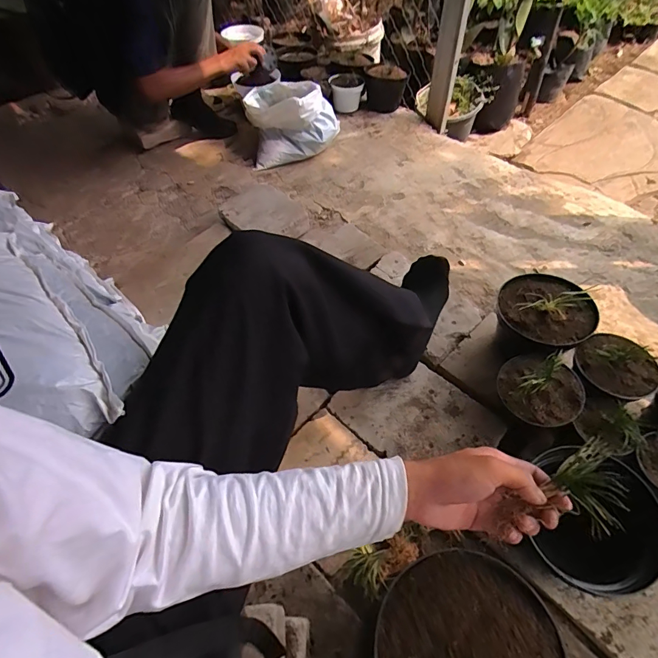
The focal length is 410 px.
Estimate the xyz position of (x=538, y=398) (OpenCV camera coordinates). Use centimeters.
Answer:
(34.0, 11.3, 66.7)

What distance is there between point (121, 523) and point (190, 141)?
58.73 inches

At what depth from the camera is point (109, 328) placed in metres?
0.48

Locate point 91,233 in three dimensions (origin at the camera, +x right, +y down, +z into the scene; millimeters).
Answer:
(-743, -300, 1286)

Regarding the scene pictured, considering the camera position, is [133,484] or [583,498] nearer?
[133,484]

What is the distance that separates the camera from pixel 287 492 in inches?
13.95

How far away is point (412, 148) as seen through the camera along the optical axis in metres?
1.40

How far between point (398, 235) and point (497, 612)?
0.92m

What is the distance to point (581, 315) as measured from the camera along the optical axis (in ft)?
2.41

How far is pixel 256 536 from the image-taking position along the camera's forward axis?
0.34m

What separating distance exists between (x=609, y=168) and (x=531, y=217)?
0.85 metres

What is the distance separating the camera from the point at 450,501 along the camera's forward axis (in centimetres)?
36.8

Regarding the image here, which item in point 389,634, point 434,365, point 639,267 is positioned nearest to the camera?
point 389,634

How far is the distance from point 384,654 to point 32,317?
0.47 metres

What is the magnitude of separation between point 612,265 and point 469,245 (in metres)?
0.36

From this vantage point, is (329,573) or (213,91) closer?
(329,573)

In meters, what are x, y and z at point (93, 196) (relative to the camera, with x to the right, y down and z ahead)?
(-0.781, -0.440, 1.366)

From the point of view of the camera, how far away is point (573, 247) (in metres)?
1.10

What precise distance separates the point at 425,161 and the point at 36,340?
1.27m

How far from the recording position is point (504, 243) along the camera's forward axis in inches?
44.45

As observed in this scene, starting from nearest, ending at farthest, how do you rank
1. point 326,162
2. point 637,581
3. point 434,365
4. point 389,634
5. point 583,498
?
point 583,498, point 389,634, point 637,581, point 434,365, point 326,162

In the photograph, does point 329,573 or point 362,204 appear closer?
point 329,573

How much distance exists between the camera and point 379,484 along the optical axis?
36.9 centimetres
